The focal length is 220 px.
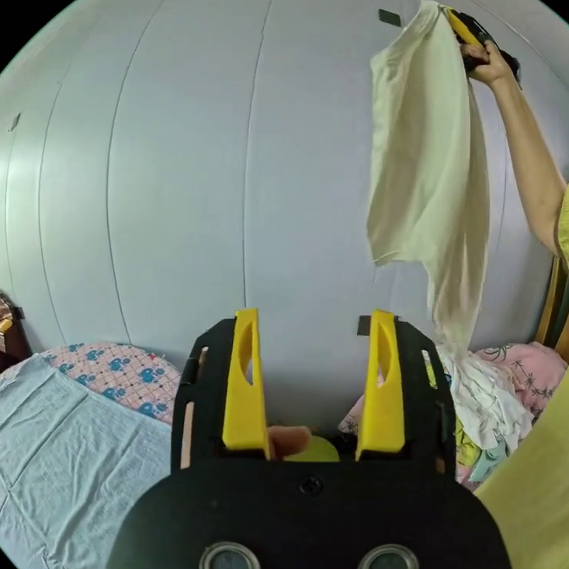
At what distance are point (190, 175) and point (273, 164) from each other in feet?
1.186

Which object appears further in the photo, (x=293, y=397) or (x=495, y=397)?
(x=293, y=397)

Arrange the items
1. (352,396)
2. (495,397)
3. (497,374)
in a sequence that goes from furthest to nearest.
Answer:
(352,396) > (497,374) > (495,397)

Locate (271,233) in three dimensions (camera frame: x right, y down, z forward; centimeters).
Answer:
(-5.9, -22.3, 94.7)

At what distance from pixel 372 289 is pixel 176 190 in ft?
3.379

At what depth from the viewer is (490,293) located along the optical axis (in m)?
1.002

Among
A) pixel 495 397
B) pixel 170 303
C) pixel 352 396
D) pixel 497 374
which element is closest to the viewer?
pixel 495 397

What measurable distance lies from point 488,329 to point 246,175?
1.751 metres

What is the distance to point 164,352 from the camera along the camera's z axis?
1.093 meters

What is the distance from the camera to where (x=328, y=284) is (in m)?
1.014

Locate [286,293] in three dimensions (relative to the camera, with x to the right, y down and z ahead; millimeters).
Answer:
(7, 43, 1022)

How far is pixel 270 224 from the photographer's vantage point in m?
0.937

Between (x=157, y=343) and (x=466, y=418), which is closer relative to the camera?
(x=466, y=418)

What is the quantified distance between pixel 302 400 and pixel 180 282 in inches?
37.39

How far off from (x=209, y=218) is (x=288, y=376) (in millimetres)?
899

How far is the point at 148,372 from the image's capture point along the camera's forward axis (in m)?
0.868

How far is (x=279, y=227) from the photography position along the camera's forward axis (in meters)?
0.941

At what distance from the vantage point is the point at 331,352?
1.115 meters

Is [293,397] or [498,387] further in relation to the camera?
[293,397]

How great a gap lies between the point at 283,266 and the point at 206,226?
1.280 ft

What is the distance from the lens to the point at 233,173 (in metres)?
0.872

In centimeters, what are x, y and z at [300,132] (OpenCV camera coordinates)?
(5.1, -65.5, 82.3)

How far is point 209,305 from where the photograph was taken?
1028 millimetres
